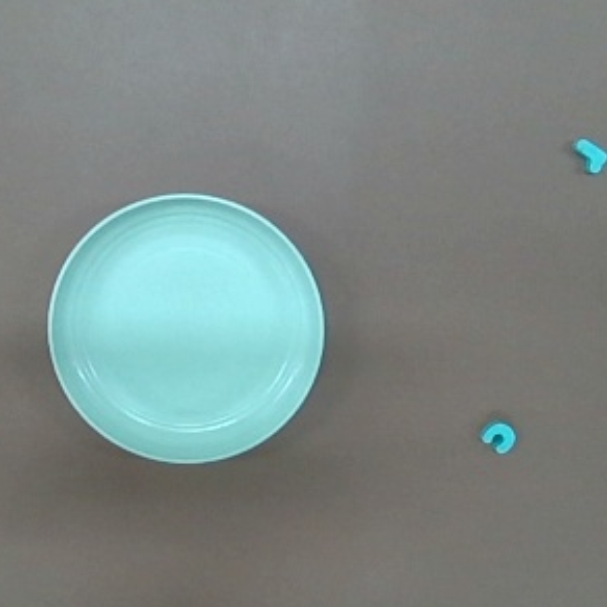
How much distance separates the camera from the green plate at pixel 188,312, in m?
approximately 0.594 m
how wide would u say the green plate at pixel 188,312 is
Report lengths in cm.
approximately 19.7 cm
